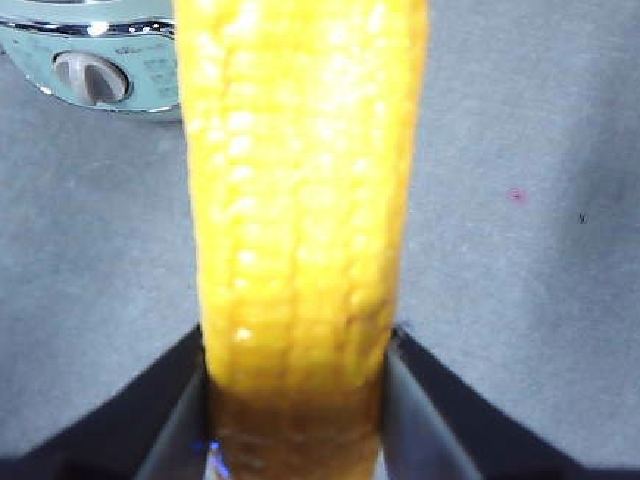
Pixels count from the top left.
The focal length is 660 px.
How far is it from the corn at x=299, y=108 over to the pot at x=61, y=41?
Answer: about 29.4 centimeters
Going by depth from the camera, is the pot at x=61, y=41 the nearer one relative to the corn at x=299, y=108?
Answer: nope
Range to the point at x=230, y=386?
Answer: about 10.6 centimeters
